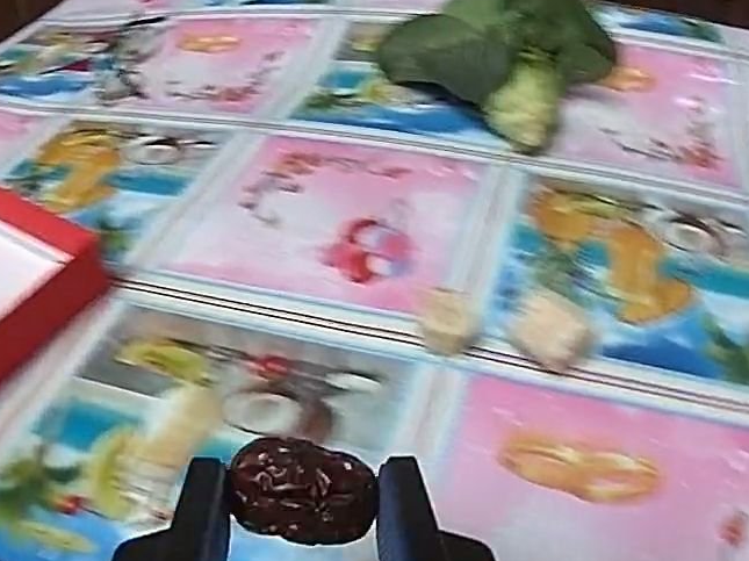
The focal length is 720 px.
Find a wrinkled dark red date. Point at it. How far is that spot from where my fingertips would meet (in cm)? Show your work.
Where the fingertips would meet: at (303, 498), depth ≈ 12.9 cm
Wrinkled dark red date: at (289, 487), depth ≈ 11.8 cm
Ahead = object depth - fingertip depth = 11.8 - 12.9 = -1.1 cm
Right of the fingertips ≈ -0.2 cm
Down from the fingertips ≈ -0.5 cm
Straight-line distance = √(ahead² + right² + down²) = √((-1.1)² + (-0.2)² + (-0.5)²) = 1.2 cm
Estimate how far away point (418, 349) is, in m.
0.258
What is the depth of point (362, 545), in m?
0.200
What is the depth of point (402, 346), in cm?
25.9
